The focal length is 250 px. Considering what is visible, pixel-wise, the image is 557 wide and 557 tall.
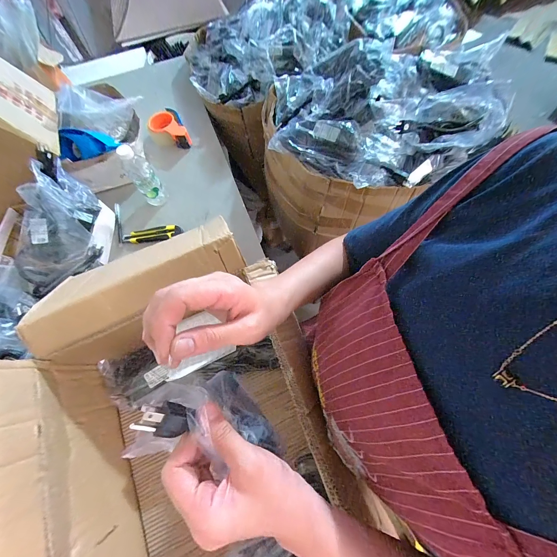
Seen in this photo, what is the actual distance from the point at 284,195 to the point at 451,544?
26.42 inches

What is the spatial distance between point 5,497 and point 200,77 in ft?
3.54

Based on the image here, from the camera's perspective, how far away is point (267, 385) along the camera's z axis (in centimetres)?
51.3

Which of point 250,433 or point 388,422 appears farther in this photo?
point 250,433

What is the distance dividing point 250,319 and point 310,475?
14.55 inches

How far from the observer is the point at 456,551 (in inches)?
7.14

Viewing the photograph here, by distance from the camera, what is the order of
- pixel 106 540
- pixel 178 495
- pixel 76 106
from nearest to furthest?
pixel 178 495
pixel 106 540
pixel 76 106

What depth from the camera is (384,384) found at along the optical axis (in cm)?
23.0

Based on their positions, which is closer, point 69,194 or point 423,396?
point 423,396

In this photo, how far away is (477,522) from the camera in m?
0.17

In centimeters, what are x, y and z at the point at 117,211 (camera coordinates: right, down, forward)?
(-44.1, -18.3, 69.2)

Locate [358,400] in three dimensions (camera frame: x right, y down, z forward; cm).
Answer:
(8.0, 12.2, 25.2)

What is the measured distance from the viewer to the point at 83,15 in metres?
1.26

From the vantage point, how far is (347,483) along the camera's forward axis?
32.7 cm

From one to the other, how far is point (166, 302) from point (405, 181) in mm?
561

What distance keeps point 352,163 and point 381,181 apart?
76mm

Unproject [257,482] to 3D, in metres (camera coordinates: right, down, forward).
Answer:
(-0.016, 0.160, 0.197)

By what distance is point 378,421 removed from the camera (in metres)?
0.23

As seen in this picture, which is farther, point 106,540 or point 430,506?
point 106,540

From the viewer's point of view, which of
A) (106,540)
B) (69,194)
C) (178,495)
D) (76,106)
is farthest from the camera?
(76,106)

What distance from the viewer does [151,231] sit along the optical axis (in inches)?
25.70

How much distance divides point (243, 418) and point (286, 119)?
70.2cm

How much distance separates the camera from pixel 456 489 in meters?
0.18
